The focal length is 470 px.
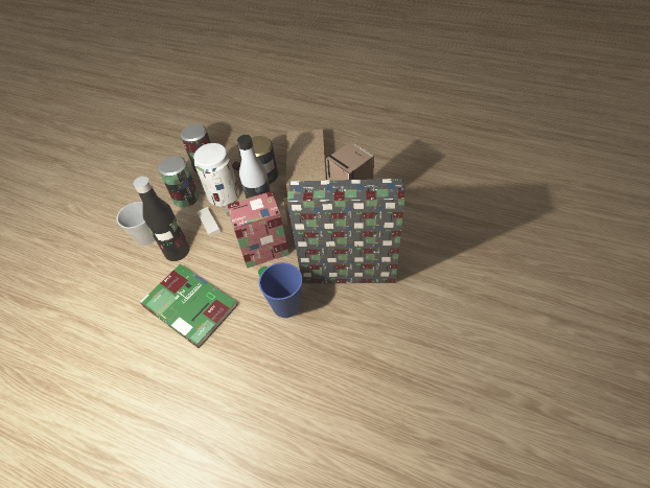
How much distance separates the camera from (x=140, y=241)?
1079 millimetres

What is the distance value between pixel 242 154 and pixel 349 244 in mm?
301

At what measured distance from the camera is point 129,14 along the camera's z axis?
1808 millimetres

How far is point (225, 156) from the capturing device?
3.469ft

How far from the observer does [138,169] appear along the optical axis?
1.256 meters

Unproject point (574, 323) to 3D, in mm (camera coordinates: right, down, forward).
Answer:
(483, 153, 921)

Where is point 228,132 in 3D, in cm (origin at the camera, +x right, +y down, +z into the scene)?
(-28.1, -32.4, 132.9)

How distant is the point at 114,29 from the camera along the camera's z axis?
173.8cm

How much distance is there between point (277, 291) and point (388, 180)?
340 mm

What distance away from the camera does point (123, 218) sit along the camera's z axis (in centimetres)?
106.7

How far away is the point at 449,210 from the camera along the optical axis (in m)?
1.107

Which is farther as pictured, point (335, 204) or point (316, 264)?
point (316, 264)

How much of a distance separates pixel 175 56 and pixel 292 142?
0.694m

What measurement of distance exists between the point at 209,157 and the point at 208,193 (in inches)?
4.10

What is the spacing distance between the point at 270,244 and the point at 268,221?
75mm

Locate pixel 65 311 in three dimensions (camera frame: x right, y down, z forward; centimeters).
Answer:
(-56.1, 14.6, 100.0)

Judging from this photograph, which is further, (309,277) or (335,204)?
(309,277)

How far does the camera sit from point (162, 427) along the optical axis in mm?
846

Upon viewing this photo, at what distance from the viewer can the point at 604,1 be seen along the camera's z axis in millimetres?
1638

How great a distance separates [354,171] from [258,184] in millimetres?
222
